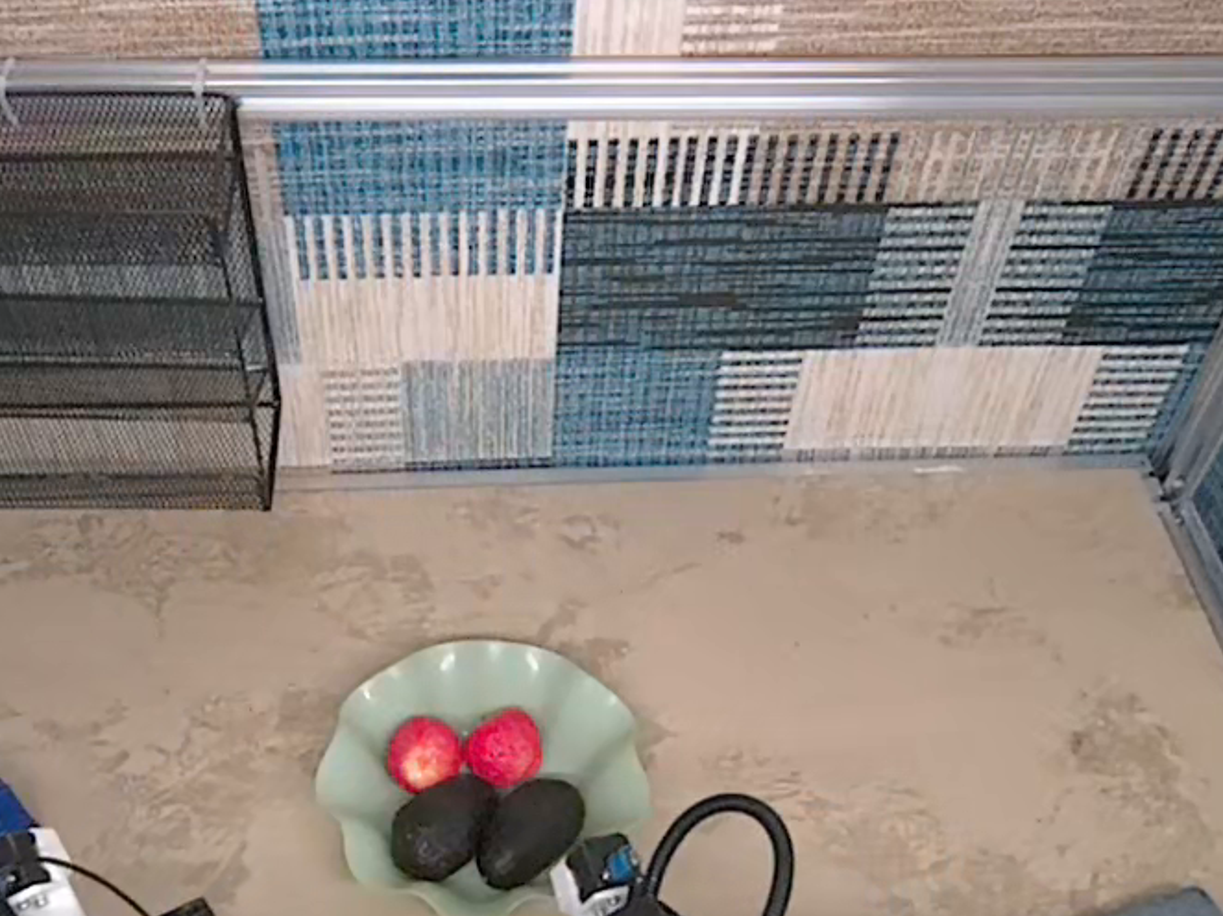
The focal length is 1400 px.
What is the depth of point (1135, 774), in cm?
103.7
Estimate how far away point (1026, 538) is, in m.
1.196
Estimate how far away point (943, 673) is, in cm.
110.6
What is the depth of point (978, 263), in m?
1.121
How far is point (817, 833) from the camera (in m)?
1.007
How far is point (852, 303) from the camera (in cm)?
115.0
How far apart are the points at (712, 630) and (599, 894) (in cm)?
40.6
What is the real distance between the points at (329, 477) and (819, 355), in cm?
44.1
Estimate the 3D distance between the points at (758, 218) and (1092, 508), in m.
0.408
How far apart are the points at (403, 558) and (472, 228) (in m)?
0.274
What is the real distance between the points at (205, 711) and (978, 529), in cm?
67.1
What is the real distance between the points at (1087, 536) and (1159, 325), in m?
0.183
